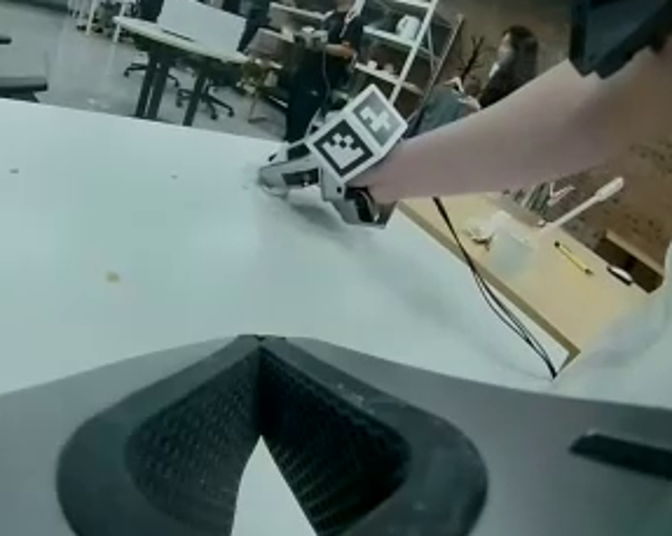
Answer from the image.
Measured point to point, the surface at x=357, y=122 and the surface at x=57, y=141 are 352 mm apart.
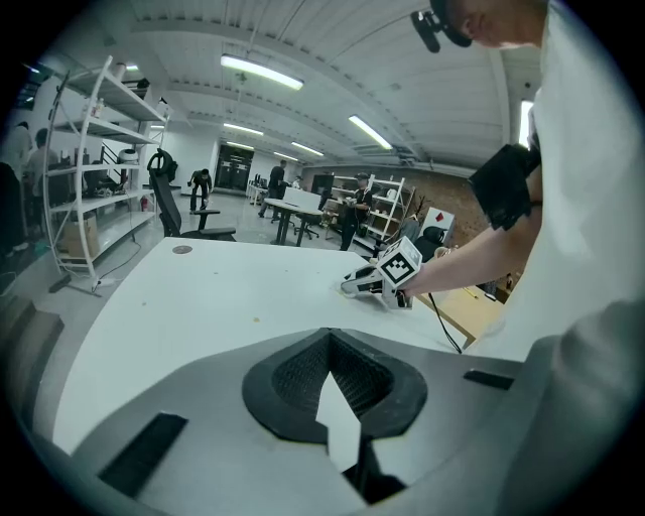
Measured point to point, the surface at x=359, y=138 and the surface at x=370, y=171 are 1266 mm apart.
